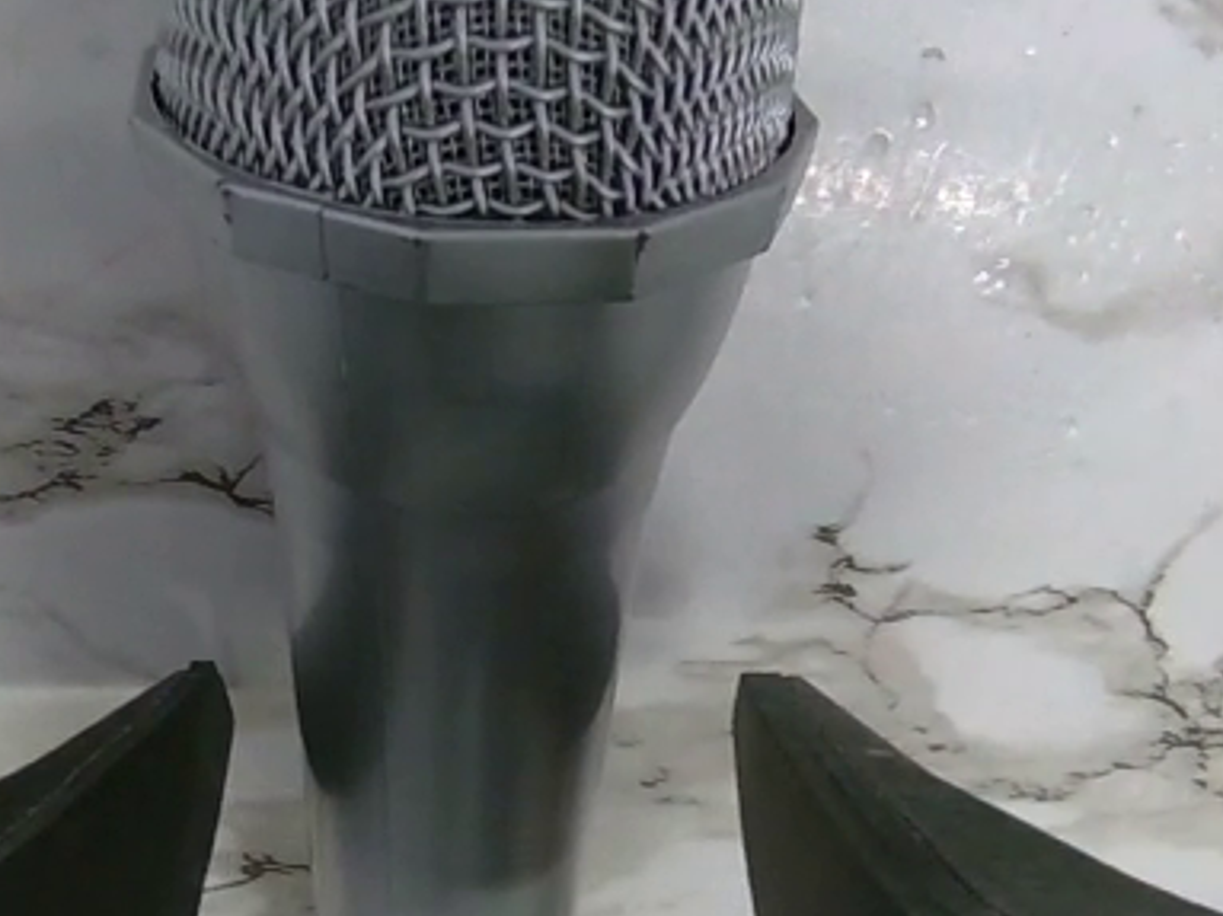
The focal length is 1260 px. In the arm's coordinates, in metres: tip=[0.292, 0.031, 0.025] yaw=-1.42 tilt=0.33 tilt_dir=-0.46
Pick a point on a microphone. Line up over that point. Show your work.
Microphone: pixel (467, 110)
Spot straight below the gripper: (491, 705)
Offset right in the image ≈ -0.005 m
Offset up in the image ≈ 0.079 m
Image right, in the arm's axes = (cos(yaw), sin(yaw)) = (cos(-1.42), sin(-1.42)) = (0.150, -0.989)
Image up, in the arm's axes = (-sin(yaw), cos(yaw)) = (0.989, 0.150)
Move = offset right · image right + offset up · image up = -0.005 · (0.150, -0.989) + 0.079 · (0.989, 0.150) = (0.077, 0.017) m
New position = tip + move = (0.292, 0.031) + (0.077, 0.017) = (0.369, 0.048) m
Distance to move = √(0.077² + 0.017²) = 0.079 m
Already lined up (within 0.02 m)? 0.079 ≥ 0.02, so no
